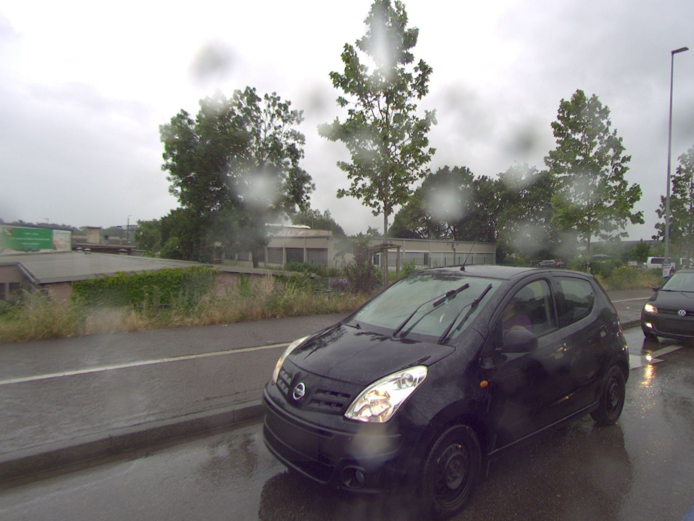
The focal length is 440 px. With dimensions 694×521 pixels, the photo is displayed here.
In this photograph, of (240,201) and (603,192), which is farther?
(240,201)

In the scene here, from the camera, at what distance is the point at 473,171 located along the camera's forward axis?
76503mm

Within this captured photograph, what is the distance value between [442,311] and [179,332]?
4.73 m

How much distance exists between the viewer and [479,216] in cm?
7231

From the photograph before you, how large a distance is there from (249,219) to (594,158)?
2286 centimetres

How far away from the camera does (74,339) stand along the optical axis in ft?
22.5

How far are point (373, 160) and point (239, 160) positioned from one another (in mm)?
30428

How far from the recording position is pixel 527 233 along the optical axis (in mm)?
58122

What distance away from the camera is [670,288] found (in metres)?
8.53

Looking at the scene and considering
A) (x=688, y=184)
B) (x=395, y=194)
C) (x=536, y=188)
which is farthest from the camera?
(x=536, y=188)

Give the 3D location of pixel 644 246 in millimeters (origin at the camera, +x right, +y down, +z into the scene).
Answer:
(46026, -2043, 66212)

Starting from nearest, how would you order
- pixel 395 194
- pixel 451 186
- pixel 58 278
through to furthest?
pixel 395 194 → pixel 58 278 → pixel 451 186

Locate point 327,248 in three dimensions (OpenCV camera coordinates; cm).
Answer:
(-198, -127, 4749)

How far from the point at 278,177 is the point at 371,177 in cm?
2347

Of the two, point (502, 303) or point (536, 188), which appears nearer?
point (502, 303)

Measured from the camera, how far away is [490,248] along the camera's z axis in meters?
64.3

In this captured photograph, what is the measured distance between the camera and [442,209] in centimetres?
7252

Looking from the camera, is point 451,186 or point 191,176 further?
point 451,186

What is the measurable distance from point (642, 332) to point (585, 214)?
11.8 metres

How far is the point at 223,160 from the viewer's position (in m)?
31.7

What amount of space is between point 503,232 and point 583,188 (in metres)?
42.7

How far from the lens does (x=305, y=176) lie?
124 feet

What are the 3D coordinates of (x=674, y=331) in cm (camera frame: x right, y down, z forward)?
(601, 124, 781)
